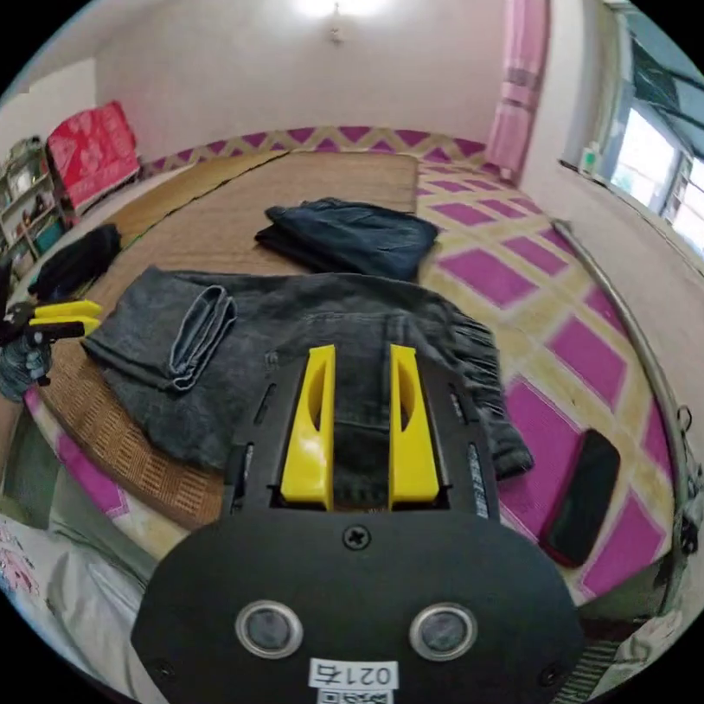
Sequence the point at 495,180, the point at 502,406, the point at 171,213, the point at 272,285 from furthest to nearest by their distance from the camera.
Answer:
the point at 495,180
the point at 171,213
the point at 272,285
the point at 502,406

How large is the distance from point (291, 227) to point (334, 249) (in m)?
0.112

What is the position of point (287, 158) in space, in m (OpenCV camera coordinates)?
(-0.386, -1.122, 1.135)

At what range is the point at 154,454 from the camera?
213mm

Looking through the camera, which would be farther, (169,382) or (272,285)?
(272,285)

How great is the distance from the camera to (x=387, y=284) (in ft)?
1.030

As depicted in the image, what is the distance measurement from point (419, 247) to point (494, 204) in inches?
25.32

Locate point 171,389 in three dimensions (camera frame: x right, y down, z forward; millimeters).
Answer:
(-223, 47, 253)

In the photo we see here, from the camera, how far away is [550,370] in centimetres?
29.0

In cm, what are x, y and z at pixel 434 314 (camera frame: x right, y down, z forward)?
(10.4, -4.7, 29.5)

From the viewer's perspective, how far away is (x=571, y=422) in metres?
0.240

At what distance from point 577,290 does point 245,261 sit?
2.453 ft

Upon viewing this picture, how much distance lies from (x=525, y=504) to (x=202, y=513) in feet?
1.086

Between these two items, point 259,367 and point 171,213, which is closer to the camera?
point 259,367

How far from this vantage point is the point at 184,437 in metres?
0.214

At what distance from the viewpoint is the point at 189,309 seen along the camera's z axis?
12.61 inches

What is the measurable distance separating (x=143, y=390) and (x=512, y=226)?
95.8 cm

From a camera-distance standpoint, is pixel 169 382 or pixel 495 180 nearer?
pixel 169 382

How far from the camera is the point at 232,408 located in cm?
24.4

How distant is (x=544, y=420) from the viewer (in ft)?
0.805

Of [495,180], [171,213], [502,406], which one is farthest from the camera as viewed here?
[495,180]

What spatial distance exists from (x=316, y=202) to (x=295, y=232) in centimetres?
14.8

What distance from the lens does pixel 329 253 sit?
1.234ft
